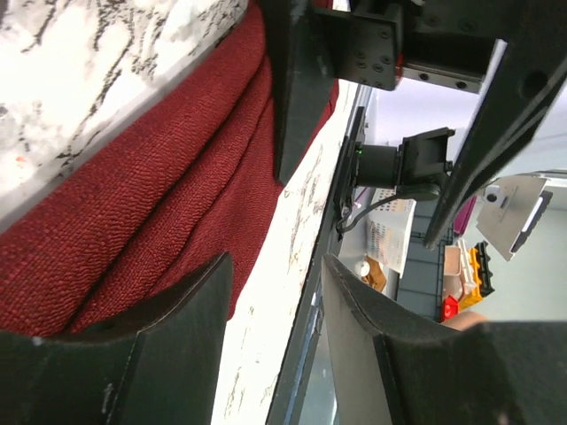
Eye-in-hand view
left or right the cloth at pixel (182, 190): left
